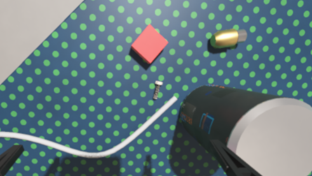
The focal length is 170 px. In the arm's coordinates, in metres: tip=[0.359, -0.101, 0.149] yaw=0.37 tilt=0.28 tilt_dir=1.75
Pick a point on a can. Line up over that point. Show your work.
Can: pixel (257, 130)
Going straight down, the gripper lands at: (119, 102)
Gap right in the image ≈ 0.097 m
Gap up in the image ≈ -0.001 m
Image right, in the arm's axes = (cos(yaw), sin(yaw)) = (cos(0.37), sin(0.37)) = (0.932, 0.362)
Image up, in the arm's axes = (-sin(yaw), cos(yaw)) = (-0.362, 0.932)
Move = gap right × image right + gap up × image up = 0.097 × (0.932, 0.362) + (-0.001) × (-0.362, 0.932) = (0.091, 0.034) m
New position = tip + move = (0.359, -0.101) + (0.091, 0.034) = (0.450, -0.067) m
Length of the move = √(0.091² + 0.034²) = 0.097 m
Already lined up (within 0.02 m)? 0.097 ≥ 0.02, so no
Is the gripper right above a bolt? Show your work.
Bolt: pixel (157, 88)
Going straight down, the gripper lands at: (119, 102)
Gap right in the image ≈ 0.048 m
Gap up in the image ≈ 0.017 m
Image right, in the arm's axes = (cos(yaw), sin(yaw)) = (cos(0.37), sin(0.37)) = (0.932, 0.362)
Image up, in the arm's axes = (-sin(yaw), cos(yaw)) = (-0.362, 0.932)
Move = gap right × image right + gap up × image up = 0.048 × (0.932, 0.362) + 0.017 × (-0.362, 0.932) = (0.039, 0.033) m
New position = tip + move = (0.359, -0.101) + (0.039, 0.033) = (0.398, -0.068) m
Length of the move = √(0.039² + 0.033²) = 0.051 m
Lined up (within 0.02 m)? 0.051 ≥ 0.02, so no
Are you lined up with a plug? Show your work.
Plug: pixel (228, 38)
Going straight down, the gripper lands at: (119, 102)
Gap right in the image ≈ 0.126 m
Gap up in the image ≈ 0.073 m
Image right, in the arm's axes = (cos(yaw), sin(yaw)) = (cos(0.37), sin(0.37)) = (0.932, 0.362)
Image up, in the arm's axes = (-sin(yaw), cos(yaw)) = (-0.362, 0.932)
Move = gap right × image right + gap up × image up = 0.126 × (0.932, 0.362) + 0.073 × (-0.362, 0.932) = (0.091, 0.114) m
New position = tip + move = (0.359, -0.101) + (0.091, 0.114) = (0.450, 0.013) m
Length of the move = √(0.091² + 0.114²) = 0.146 m
Lined up (within 0.02 m)? 0.146 ≥ 0.02, so no
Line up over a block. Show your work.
Block: pixel (148, 44)
Going straight down, the gripper lands at: (119, 102)
Gap right in the image ≈ 0.036 m
Gap up in the image ≈ 0.069 m
Image right, in the arm's axes = (cos(yaw), sin(yaw)) = (cos(0.37), sin(0.37)) = (0.932, 0.362)
Image up, in the arm's axes = (-sin(yaw), cos(yaw)) = (-0.362, 0.932)
Move = gap right × image right + gap up × image up = 0.036 × (0.932, 0.362) + 0.069 × (-0.362, 0.932) = (0.009, 0.077) m
New position = tip + move = (0.359, -0.101) + (0.009, 0.077) = (0.368, -0.024) m
Length of the move = √(0.009² + 0.077²) = 0.078 m
Already lined up (within 0.02 m)? 0.078 ≥ 0.02, so no
